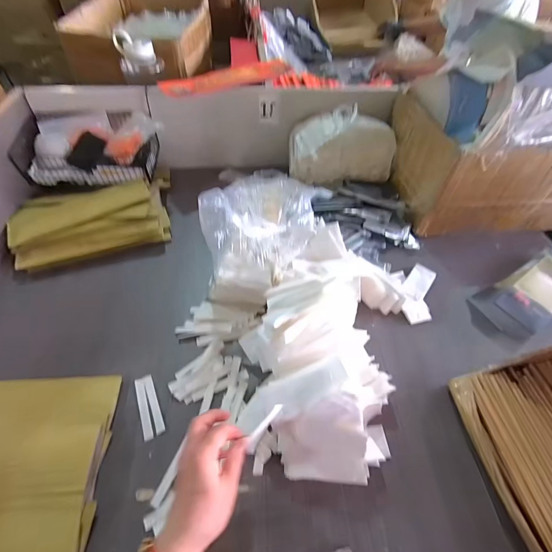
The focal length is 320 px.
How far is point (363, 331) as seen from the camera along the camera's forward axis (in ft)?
1.72

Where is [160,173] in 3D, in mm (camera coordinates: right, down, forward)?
(-313, -277, 867)

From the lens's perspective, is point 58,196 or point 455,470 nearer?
point 455,470

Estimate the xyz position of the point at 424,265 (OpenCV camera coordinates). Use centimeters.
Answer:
(31.7, -2.2, 68.3)

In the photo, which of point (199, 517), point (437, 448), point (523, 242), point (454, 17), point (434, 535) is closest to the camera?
point (199, 517)

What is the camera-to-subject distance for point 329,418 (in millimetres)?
396

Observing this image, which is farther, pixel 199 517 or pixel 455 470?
pixel 455 470

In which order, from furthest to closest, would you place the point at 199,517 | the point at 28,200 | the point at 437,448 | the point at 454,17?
1. the point at 454,17
2. the point at 28,200
3. the point at 437,448
4. the point at 199,517

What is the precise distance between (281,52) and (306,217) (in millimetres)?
971

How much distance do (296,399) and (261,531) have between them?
168 mm

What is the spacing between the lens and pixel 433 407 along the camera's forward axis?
0.49m

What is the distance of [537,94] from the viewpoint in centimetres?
56.2

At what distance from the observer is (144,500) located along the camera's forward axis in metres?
0.41

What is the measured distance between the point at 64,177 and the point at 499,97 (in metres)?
0.87

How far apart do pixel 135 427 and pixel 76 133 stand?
2.065 feet

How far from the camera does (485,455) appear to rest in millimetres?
433

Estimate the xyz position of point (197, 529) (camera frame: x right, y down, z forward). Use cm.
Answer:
(-7.4, 24.0, 30.3)

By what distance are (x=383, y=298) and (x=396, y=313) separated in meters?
0.04

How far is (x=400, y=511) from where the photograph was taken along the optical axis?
418mm

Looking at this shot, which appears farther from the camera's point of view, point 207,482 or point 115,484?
point 115,484

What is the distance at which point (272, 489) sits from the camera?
42.7 centimetres

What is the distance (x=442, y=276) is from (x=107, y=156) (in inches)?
29.73

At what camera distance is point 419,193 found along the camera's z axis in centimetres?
70.7
